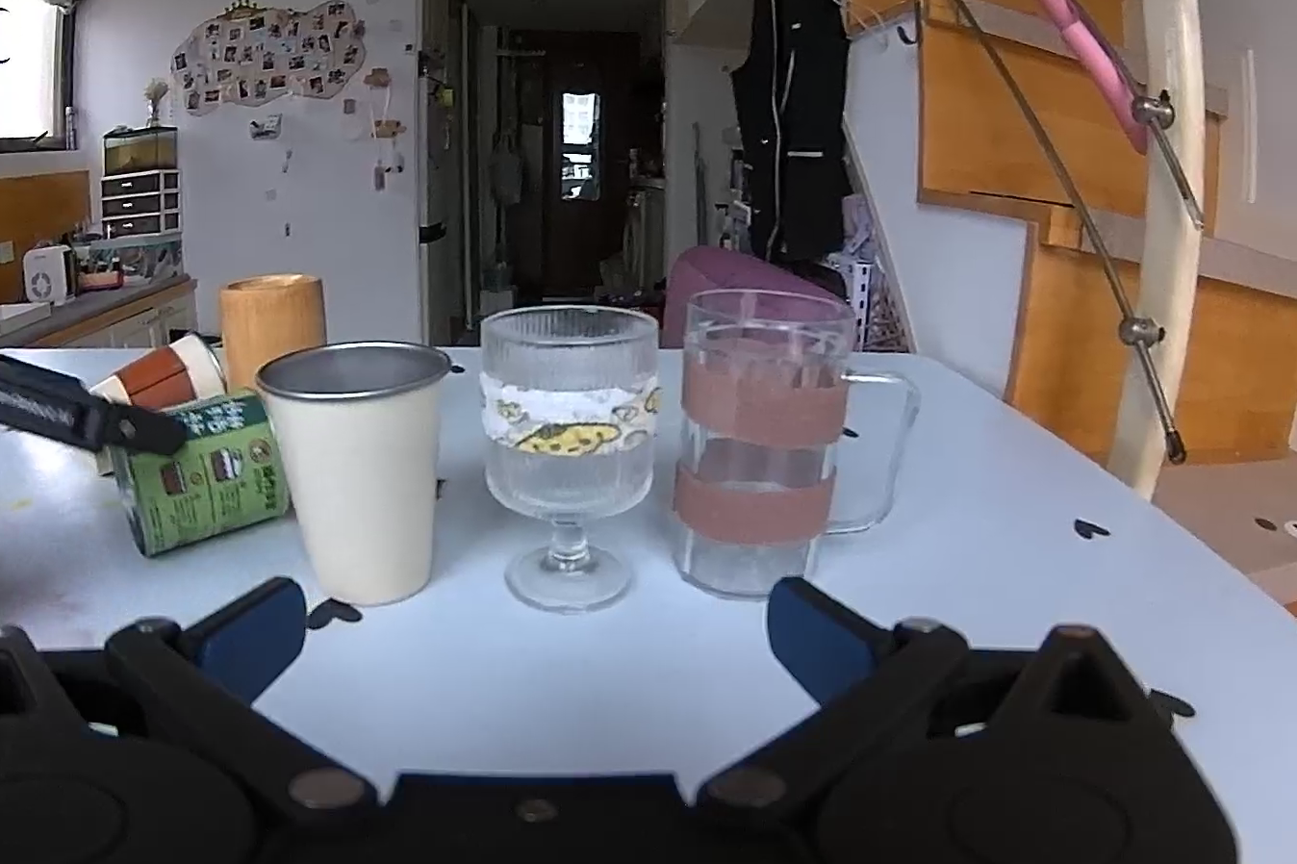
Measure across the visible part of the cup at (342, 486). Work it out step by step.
True size ≈ 11.5 cm
Opposite edges: (332, 597), (355, 344)
Size in the image = √((355 - 332)² + (597 - 344)²) = 254 px
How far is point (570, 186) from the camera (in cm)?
462.3
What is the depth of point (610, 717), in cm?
23.6
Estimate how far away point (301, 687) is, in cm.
24.6
